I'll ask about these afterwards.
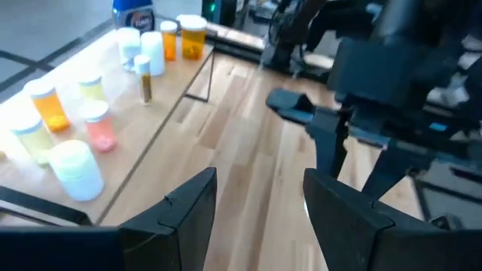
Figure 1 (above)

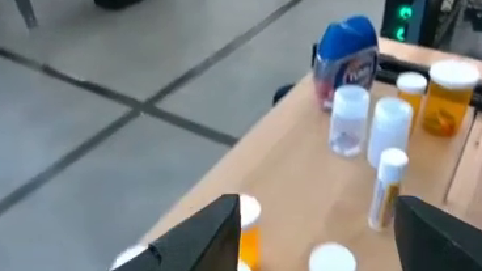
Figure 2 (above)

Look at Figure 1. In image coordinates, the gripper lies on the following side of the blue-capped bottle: right.
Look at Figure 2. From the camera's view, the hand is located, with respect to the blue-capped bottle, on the left.
